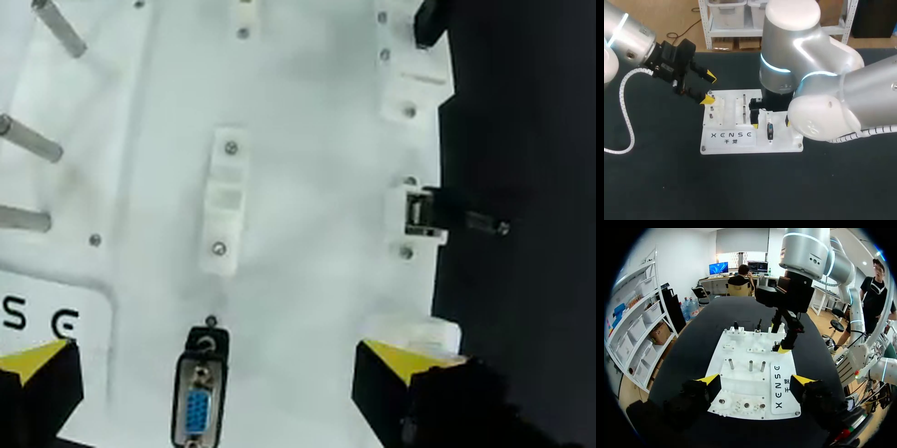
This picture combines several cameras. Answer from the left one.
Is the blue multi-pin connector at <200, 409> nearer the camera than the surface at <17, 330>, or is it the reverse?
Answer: the blue multi-pin connector at <200, 409>
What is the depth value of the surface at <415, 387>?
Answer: About 7.4cm.
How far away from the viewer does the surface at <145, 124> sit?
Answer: The depth is 14.9cm.
